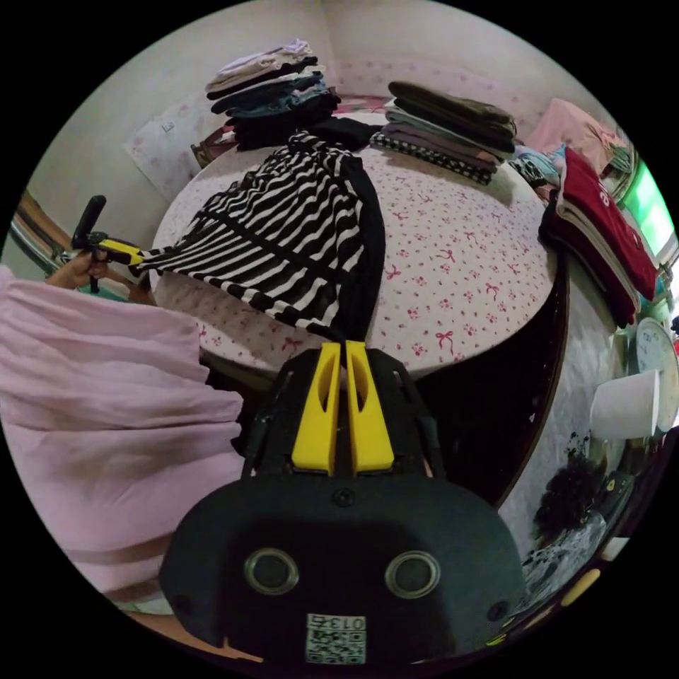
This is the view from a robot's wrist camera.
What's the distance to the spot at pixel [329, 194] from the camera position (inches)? Roughly 10.6 inches from the viewpoint.
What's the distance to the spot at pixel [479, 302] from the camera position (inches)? Roughly 8.5 inches from the viewpoint.
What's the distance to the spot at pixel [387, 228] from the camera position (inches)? Roughly 10.3 inches from the viewpoint.
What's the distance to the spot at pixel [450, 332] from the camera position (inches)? Roughly 8.2 inches from the viewpoint.
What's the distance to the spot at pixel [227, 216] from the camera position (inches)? Roughly 11.8 inches from the viewpoint.
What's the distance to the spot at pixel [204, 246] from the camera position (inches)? Roughly 11.1 inches from the viewpoint.
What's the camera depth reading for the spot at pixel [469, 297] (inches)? Looks like 8.6 inches.
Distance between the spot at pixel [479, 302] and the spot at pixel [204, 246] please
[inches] About 17.5 inches, straight-line.
